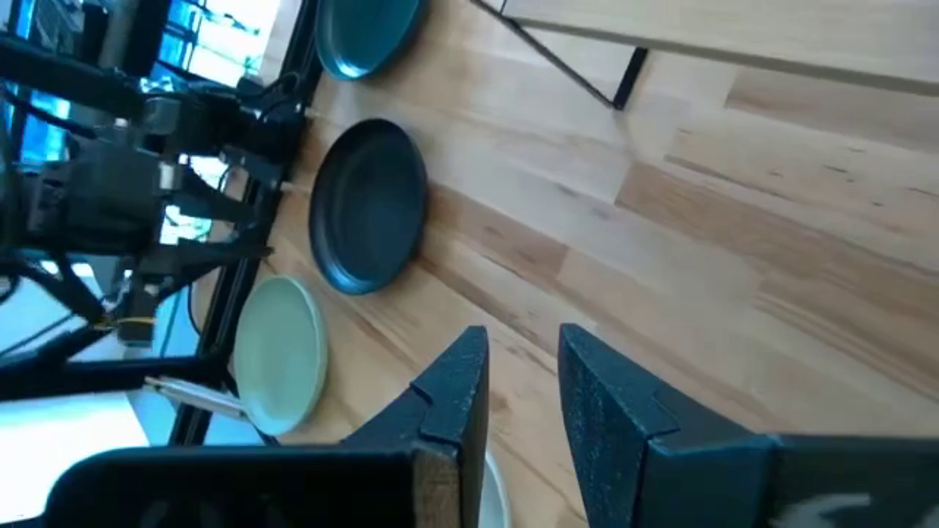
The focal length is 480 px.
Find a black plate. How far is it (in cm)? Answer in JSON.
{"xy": [370, 189], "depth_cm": 55.3}
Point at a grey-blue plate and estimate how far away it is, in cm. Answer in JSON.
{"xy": [367, 28], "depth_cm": 57.8}
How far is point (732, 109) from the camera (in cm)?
32.9
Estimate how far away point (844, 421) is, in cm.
27.7
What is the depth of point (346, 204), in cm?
57.7
